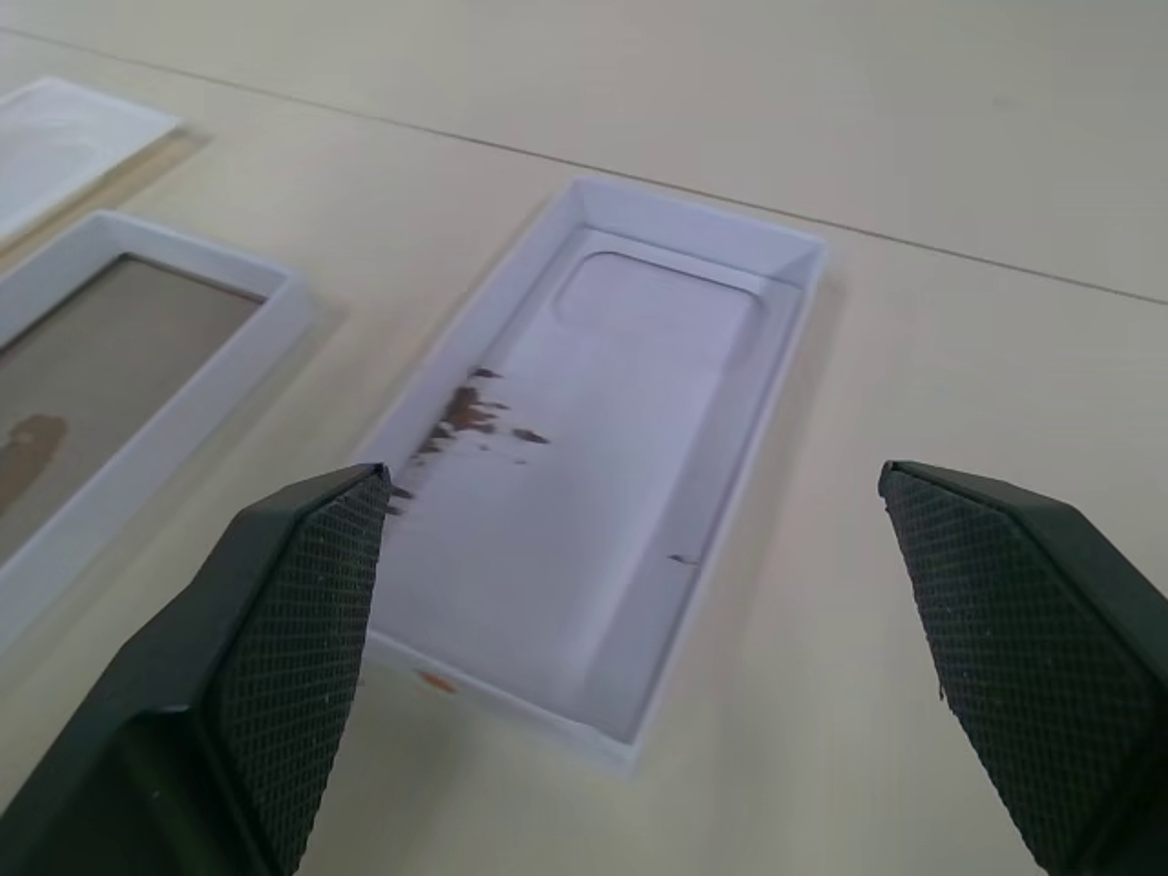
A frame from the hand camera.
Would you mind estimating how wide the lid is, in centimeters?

~10.4 centimetres.

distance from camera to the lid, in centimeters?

~22.1 centimetres.

